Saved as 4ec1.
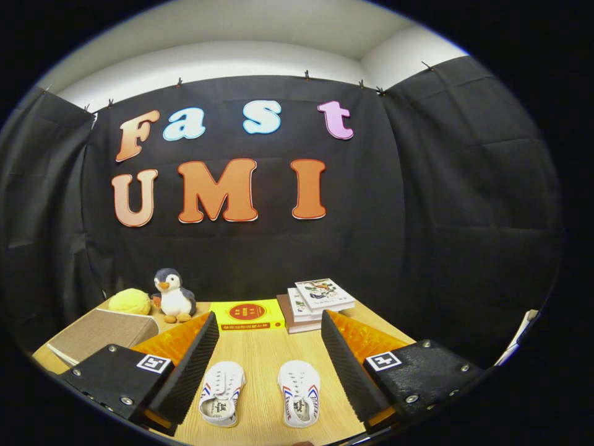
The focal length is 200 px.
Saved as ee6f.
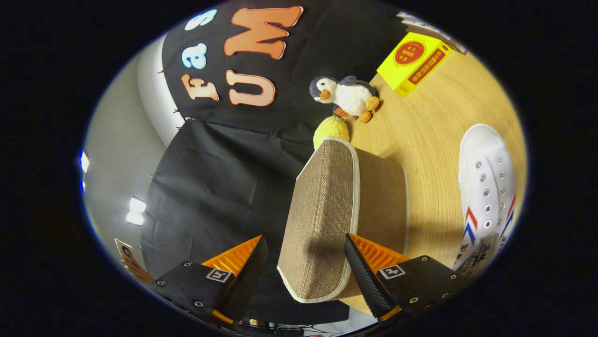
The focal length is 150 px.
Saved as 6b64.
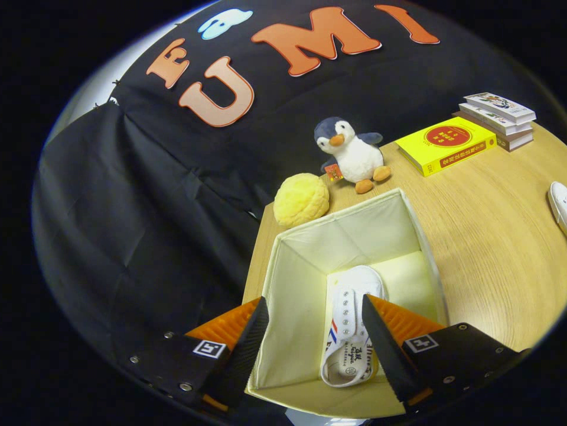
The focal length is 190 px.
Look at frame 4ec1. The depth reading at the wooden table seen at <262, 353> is 43 cm.
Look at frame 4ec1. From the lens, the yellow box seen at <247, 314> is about 59 cm away.
